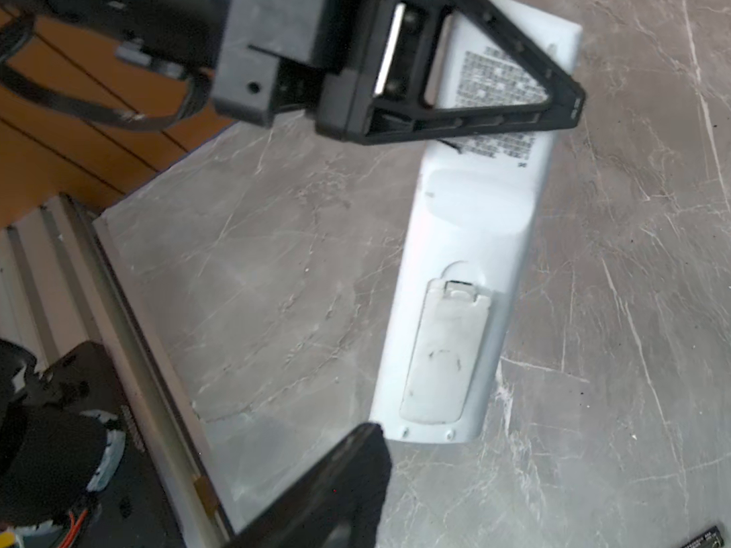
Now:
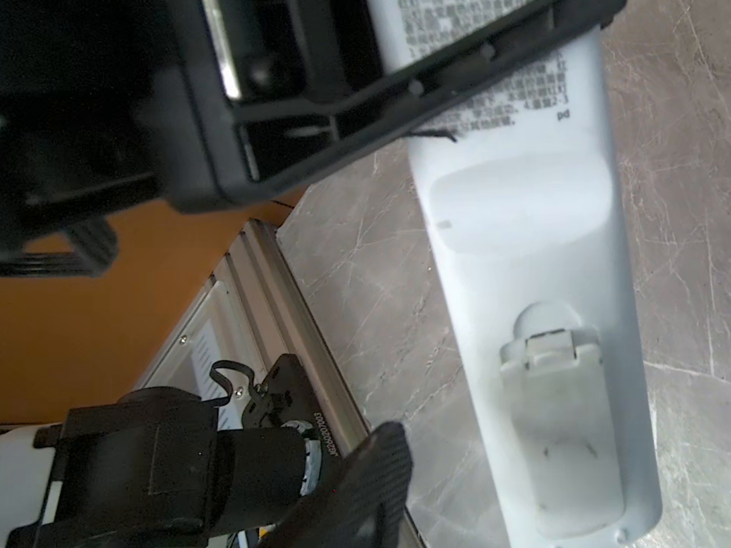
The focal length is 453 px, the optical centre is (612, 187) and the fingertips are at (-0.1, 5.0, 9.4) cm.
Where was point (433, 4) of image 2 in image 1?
[479, 81]
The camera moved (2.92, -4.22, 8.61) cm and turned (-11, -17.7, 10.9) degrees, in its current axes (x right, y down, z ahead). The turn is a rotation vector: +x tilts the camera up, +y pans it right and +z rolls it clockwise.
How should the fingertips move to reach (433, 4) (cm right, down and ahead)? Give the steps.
Match in image 1: (479, 81)
Lens distortion: small
Corrected for the turn = (479, 81) rotated by (11, 17.7, -10.9) degrees = (593, 6)
Parallax in x = 593 - 433 = 160 px
Pixels from centre = 593 - 612 = -19 px
Depth = (focal length * move right - pixels from centre * move ahead) / parallax = (453 * 2.92 - (-19) * 8.61) / 160 = (1322.76 - (-163.59)) / 160 = 1486.35 / 160 = 9.3 cm
Right of the camera ≈ -3.6 cm
Down from the camera ≈ -3.5 cm
Offset = (right, down, depth) - fingertips = (-3.6, -3.5, 9.3) - (-0.1, 5.0, 9.4) = (-3.5, -8.5, -0.1) cm
Is that point where the fingertips would close? no
